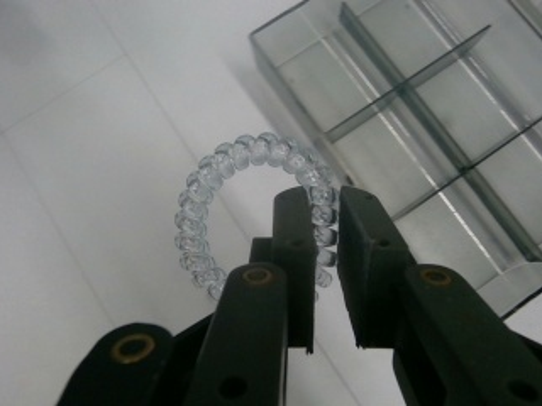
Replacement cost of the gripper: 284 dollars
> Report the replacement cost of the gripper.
The replacement cost of the gripper is 284 dollars.
> What's the distance from my viewpoint to the box located at (475, 127), in cm?
21.5
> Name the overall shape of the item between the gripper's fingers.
A round ring
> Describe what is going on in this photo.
A dark two-fingered gripper reaches in from the bottom of the view, with its fingers on either side of part of a clear coiled ring. A transparent tray with several compartments sits at the upper right. Both rest on a pale surface with faint lines.
> Estimate the distance that separates the point at (105, 170) and the box located at (475, 127). Measure in cm.
22.7
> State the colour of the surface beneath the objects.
White or pale grey
